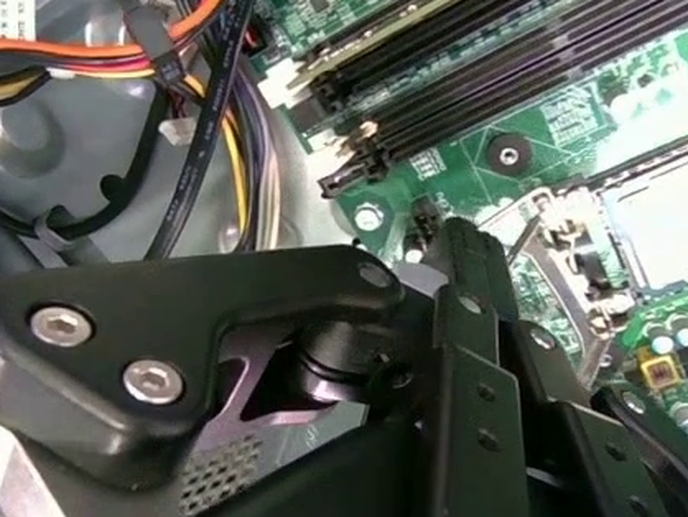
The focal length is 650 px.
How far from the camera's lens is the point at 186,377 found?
0.252 feet

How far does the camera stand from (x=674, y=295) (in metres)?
0.184

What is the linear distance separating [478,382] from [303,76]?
3.59 inches

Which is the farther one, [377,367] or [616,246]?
[616,246]

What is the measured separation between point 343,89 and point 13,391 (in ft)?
0.390

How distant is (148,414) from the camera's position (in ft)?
0.230

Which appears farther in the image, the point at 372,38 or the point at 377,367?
the point at 372,38

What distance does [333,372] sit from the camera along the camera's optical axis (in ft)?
0.365

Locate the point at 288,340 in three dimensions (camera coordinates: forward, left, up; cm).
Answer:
(11.1, 0.9, -1.4)

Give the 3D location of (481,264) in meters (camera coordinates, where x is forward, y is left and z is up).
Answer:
(0.143, -0.031, -0.001)

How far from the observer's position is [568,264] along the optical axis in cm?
18.4

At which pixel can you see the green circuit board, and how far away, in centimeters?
[611, 104], 16.5 centimeters

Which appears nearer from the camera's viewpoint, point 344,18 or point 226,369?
point 226,369

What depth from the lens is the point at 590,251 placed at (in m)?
0.183

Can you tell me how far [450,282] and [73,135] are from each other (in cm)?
13.7

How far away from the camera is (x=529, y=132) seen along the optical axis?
0.174 meters

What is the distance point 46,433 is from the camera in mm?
72
